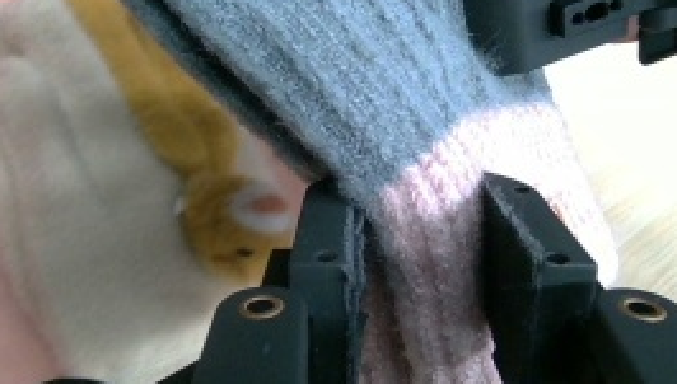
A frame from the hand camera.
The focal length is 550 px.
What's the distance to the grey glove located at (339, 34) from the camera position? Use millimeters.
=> It's roughly 87 mm from the lens.
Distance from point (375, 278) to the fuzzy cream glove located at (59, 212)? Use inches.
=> Roughly 5.1 in in a straight line.
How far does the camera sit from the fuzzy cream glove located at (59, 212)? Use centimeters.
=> Around 18.1 cm.
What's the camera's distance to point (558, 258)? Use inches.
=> Roughly 2.8 in from the viewpoint.
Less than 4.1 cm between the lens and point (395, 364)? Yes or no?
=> no
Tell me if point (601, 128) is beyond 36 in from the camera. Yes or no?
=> no
